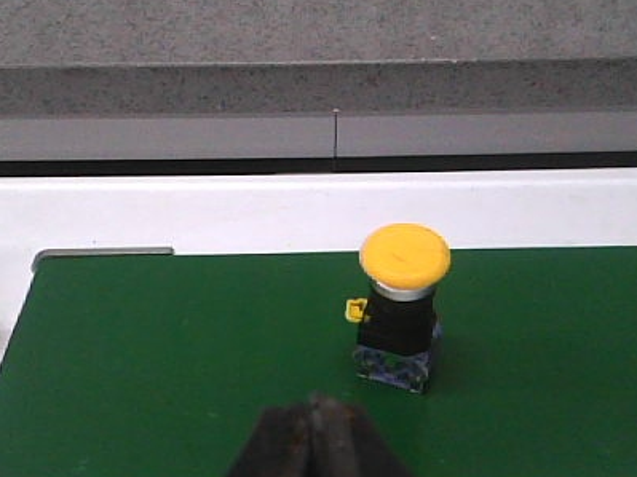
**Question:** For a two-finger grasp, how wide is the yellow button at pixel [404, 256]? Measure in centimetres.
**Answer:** 3.7 centimetres.

